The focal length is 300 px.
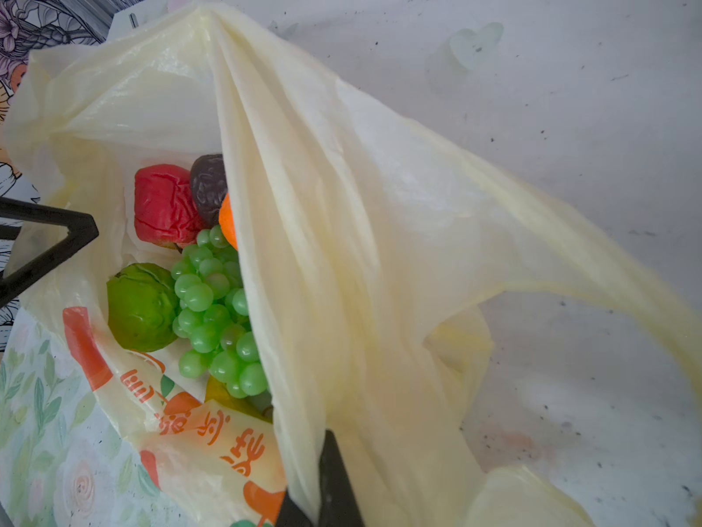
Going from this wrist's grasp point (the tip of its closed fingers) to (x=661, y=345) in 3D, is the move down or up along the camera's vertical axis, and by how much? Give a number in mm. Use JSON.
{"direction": "up", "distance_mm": 19}

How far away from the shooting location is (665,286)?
0.525 ft

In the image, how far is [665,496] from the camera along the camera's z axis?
0.14m

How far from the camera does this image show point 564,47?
20.6 cm

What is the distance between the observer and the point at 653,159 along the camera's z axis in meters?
0.18

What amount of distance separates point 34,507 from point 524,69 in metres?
0.62

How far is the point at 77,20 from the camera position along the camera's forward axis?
489 millimetres

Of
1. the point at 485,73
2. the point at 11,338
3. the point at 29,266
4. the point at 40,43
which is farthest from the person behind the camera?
the point at 40,43

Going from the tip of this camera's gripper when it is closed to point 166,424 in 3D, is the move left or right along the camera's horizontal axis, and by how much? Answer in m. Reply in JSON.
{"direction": "left", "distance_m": 0.101}

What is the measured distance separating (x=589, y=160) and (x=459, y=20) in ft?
0.44

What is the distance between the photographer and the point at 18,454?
0.33 meters

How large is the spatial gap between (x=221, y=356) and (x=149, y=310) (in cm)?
7.5

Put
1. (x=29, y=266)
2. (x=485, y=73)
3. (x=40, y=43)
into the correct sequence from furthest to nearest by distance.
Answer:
(x=40, y=43), (x=485, y=73), (x=29, y=266)

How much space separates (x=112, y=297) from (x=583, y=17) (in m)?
0.36

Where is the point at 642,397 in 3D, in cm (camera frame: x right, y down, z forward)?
(13.6, 5.9, 15.4)

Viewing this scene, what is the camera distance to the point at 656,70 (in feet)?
0.61

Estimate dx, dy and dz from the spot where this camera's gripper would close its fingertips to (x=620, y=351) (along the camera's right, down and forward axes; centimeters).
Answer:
(14.3, -1.4, 7.0)

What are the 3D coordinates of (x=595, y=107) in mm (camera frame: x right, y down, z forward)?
(138, -83, 192)

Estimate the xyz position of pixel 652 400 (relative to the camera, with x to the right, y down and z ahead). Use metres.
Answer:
(0.139, 0.060, 0.153)

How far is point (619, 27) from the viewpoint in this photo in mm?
198

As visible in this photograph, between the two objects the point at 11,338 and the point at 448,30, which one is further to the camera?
the point at 11,338

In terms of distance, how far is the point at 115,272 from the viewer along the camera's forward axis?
21.5cm

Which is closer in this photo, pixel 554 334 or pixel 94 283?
pixel 554 334

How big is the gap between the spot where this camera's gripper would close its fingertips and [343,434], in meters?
0.01

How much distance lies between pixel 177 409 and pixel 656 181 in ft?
0.96

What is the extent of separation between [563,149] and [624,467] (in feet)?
0.51
